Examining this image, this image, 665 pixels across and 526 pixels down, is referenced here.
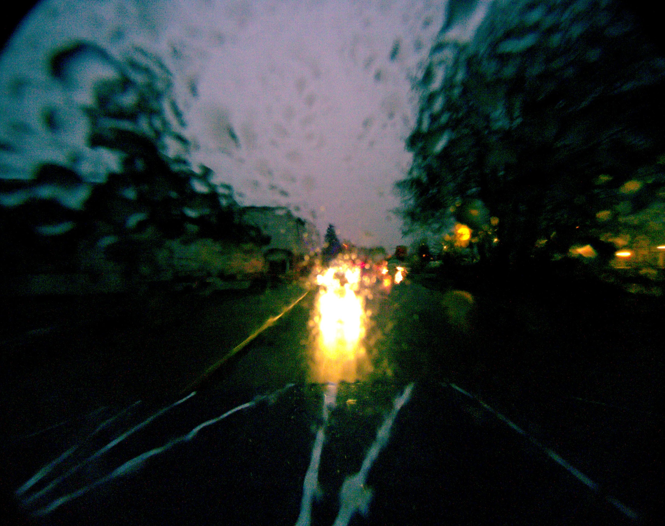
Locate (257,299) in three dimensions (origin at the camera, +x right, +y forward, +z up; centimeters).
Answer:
(-360, 1094, -158)

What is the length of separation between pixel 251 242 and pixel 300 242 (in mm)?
20016

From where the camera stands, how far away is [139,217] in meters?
14.3

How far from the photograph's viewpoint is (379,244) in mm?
35727

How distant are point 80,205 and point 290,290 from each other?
16.8m

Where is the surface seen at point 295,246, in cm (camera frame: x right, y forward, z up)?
(-573, 3481, 289)

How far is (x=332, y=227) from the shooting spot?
7761cm

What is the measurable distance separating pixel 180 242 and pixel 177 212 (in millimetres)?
1895

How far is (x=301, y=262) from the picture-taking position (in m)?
39.4

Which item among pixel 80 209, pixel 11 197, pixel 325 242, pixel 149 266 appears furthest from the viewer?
pixel 325 242

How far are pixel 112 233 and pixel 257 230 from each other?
33.5ft

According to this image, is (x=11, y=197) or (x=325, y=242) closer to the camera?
(x=11, y=197)

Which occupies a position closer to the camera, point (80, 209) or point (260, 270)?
point (80, 209)

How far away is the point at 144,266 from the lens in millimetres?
6062

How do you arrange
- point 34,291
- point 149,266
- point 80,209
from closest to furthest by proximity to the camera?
point 149,266, point 34,291, point 80,209

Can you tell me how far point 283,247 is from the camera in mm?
31893

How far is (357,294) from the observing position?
1287 centimetres

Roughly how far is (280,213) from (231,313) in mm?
28646

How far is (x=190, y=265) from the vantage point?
14.8m

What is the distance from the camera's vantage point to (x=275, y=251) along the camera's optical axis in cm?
3173

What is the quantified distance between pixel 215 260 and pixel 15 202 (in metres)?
15.3

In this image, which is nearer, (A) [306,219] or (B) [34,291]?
(B) [34,291]

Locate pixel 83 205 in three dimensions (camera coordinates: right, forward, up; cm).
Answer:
(-1478, 1377, 356)
